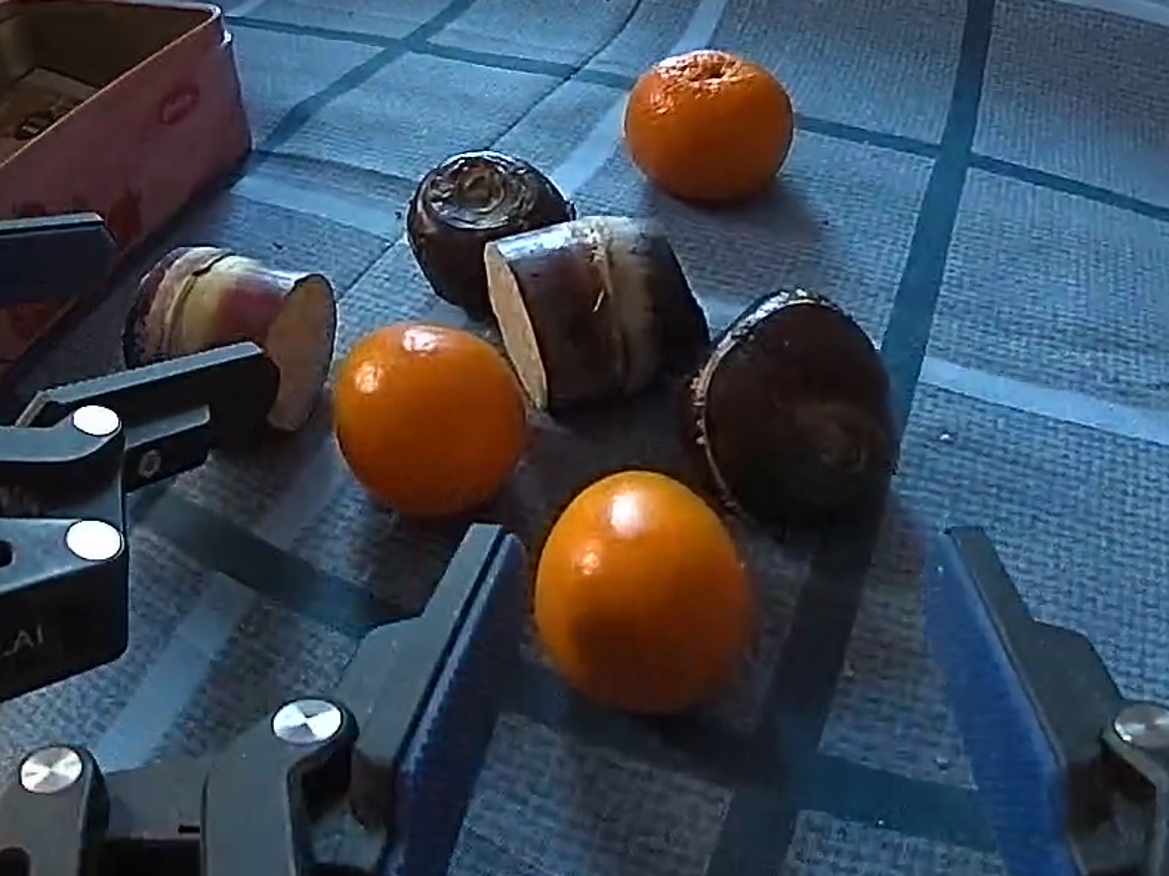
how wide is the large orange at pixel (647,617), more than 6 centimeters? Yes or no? no
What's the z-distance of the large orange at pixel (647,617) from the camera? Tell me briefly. The range from the camera to the large orange at pixel (647,617) is 0.128 meters.
